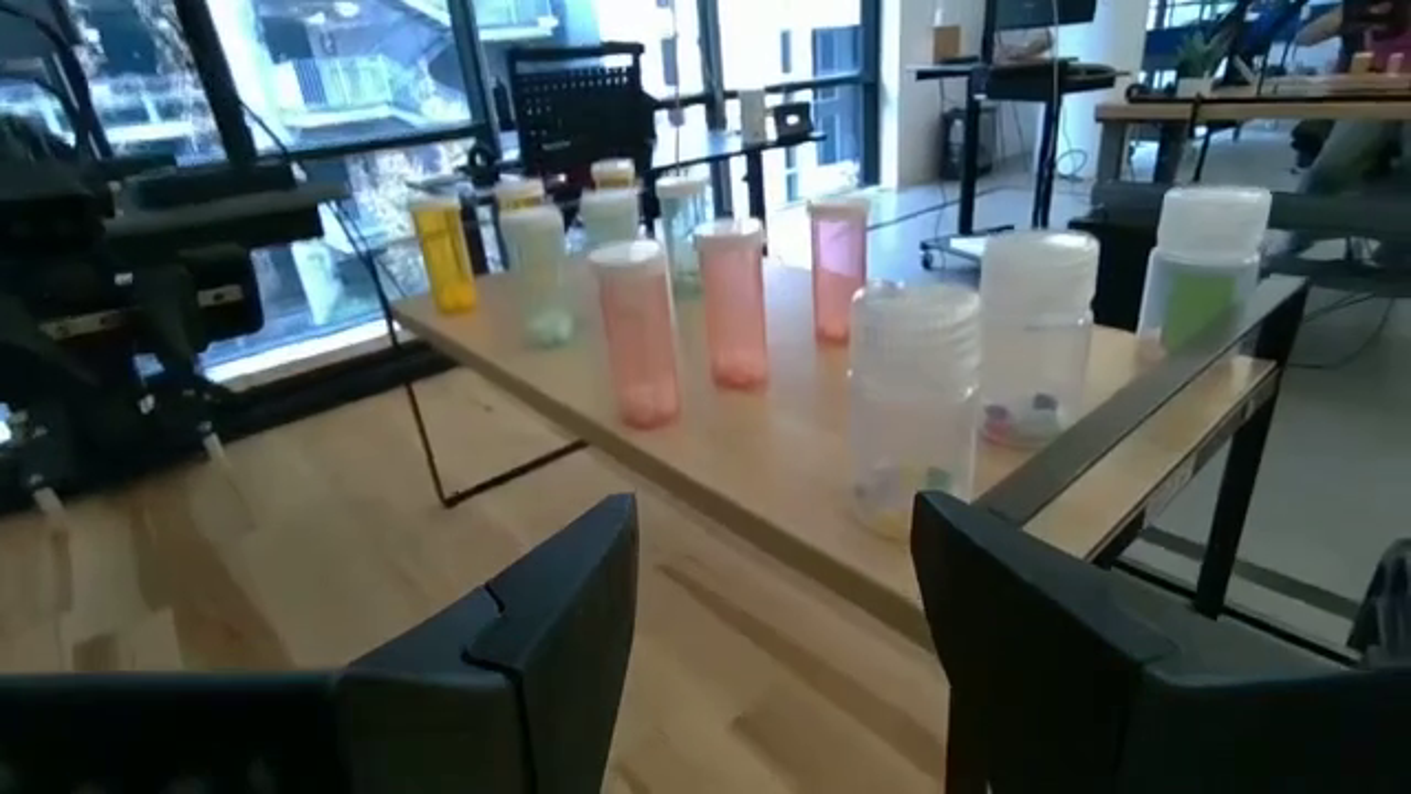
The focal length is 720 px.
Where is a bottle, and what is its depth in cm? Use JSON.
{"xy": [728, 239], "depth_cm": 25.2}
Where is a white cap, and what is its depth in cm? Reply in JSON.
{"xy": [1213, 217], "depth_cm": 24.4}
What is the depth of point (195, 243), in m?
0.889
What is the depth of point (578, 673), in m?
0.074
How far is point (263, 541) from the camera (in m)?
0.471
